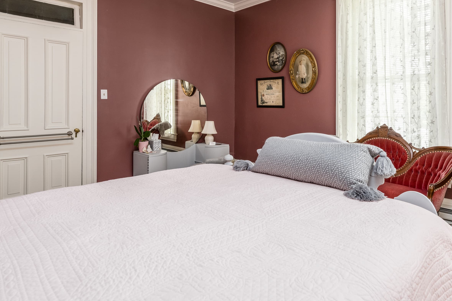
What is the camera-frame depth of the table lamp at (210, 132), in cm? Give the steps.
Edge pixels: (206, 120), (213, 144)
Physical size across the view ~ 33.6 cm
Size in pixels = sqrt((213 - 206)**2 + (144 - 120)**2) = 25 px
Focal length ~ 320 px
Depth = focal length * physical size / size in pixels = 320 * 33.6 / 25 = 430.1 cm
